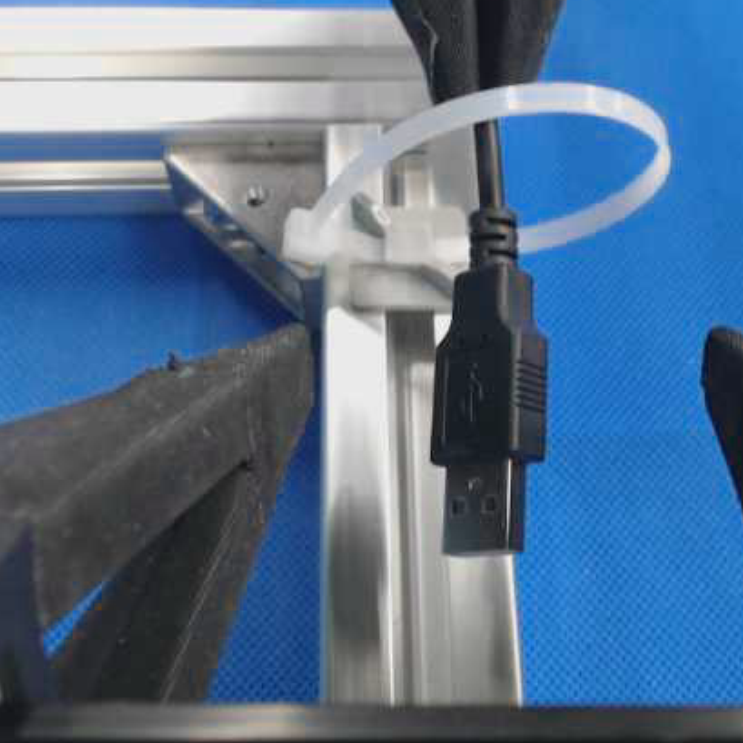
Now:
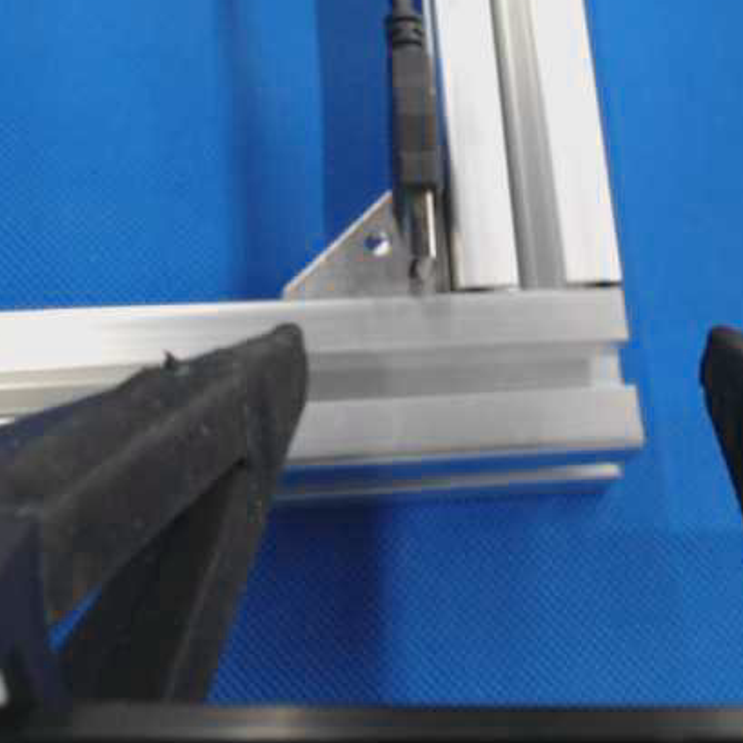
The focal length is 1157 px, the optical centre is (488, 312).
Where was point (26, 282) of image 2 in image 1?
out of view
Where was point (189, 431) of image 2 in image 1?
on the gripper
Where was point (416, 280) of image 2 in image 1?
out of view
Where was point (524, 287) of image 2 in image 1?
out of view
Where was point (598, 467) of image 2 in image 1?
out of view
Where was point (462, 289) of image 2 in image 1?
out of view
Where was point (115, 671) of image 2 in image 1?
on the gripper
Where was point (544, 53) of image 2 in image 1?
out of view
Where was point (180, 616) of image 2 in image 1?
on the gripper
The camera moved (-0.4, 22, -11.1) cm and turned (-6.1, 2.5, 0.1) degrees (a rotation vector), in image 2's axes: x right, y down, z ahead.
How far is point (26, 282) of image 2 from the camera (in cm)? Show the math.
In image 1: out of view, so can't triangulate
Depth by eye ≈ 22.4 cm
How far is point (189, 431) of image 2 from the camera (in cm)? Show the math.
In image 1: it moves with the camera, so can't triangulate
Depth by eye ≈ 11.2 cm
